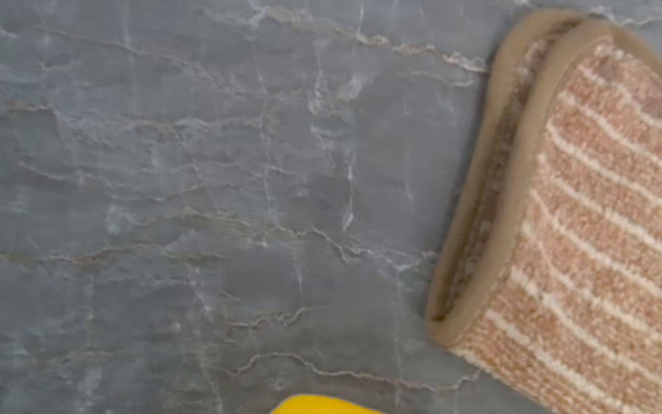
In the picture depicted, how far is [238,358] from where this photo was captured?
0.379ft

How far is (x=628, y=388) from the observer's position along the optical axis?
12.8cm

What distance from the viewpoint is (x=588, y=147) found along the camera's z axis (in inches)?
5.68

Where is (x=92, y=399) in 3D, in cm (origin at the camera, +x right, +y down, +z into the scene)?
(-5.6, 4.3, 10.6)

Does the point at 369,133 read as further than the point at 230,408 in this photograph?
Yes

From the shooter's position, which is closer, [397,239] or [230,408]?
[230,408]

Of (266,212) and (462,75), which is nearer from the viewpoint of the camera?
(266,212)

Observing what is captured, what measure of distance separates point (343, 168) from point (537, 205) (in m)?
0.06

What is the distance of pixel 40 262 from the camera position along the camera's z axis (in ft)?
0.37

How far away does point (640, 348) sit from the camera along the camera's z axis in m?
0.13

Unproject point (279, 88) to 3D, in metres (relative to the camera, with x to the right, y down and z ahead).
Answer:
(-0.014, -0.030, 0.136)

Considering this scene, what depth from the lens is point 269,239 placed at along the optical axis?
12.5 centimetres

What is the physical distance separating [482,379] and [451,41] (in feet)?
0.32

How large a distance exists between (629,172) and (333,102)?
0.09 metres

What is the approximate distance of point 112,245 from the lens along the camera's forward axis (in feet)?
0.38

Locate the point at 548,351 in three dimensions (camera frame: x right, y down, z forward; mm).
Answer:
(61, 38, 124)

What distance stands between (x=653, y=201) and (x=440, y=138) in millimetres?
71

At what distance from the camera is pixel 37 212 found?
114 mm

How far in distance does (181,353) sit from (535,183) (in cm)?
10.7

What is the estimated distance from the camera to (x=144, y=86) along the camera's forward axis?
128 millimetres

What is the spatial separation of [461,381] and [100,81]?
123 mm
